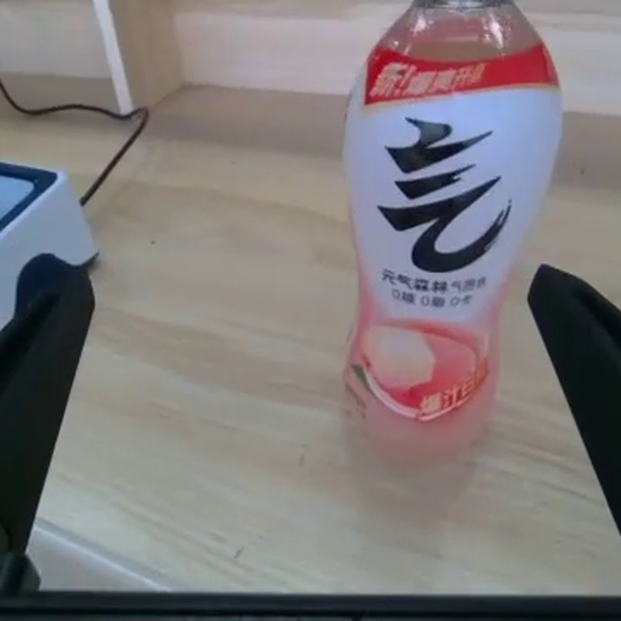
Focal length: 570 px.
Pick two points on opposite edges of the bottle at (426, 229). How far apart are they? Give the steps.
Real span: about 5.2 cm
Edge pixels: (354, 229), (530, 229)
Apparent span = 530 - 354 = 176 px
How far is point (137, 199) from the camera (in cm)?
45.6
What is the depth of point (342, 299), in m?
0.34
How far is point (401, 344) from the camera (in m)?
0.20
